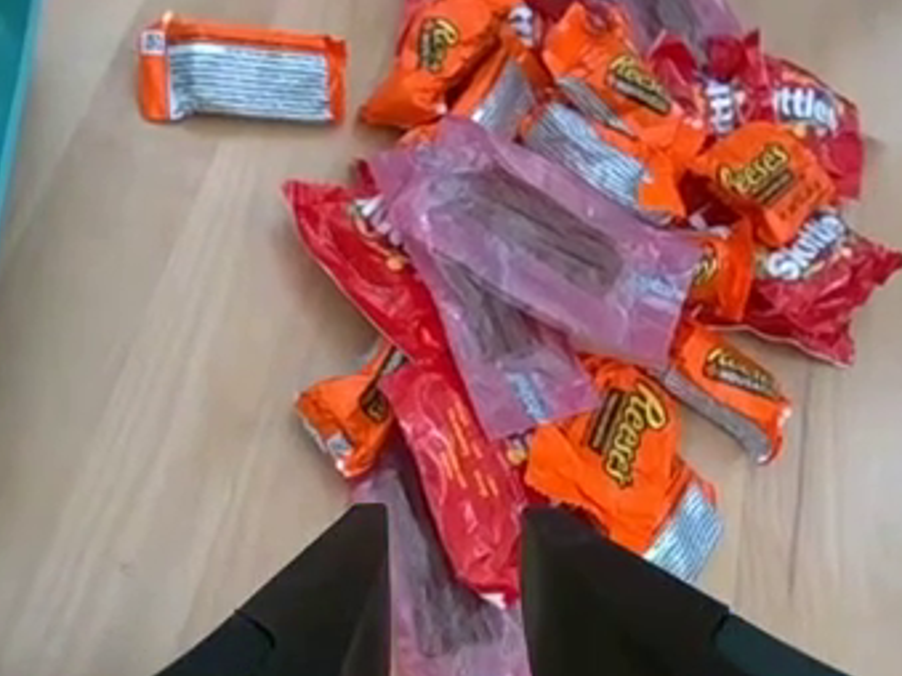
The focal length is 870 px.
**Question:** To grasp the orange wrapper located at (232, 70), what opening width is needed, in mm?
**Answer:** 31 millimeters

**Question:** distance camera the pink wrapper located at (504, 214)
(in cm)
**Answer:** 31.1 centimeters

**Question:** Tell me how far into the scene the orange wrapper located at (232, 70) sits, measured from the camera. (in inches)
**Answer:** 12.4 inches

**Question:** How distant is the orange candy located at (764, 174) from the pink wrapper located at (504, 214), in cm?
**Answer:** 13.0 centimeters

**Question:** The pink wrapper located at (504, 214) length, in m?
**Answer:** 0.121 meters

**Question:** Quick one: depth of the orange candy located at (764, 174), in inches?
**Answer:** 14.2 inches

